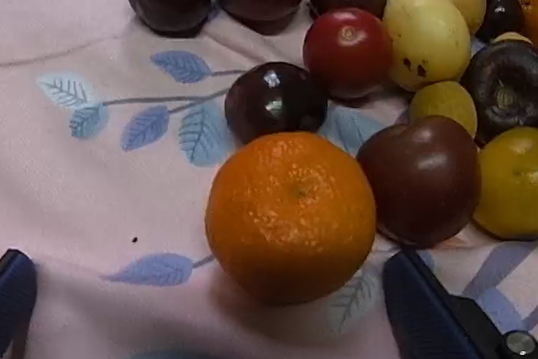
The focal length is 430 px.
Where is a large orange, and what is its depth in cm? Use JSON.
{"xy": [292, 217], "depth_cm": 9.5}
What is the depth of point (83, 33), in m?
0.16
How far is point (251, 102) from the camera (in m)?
0.13
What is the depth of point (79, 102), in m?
0.15
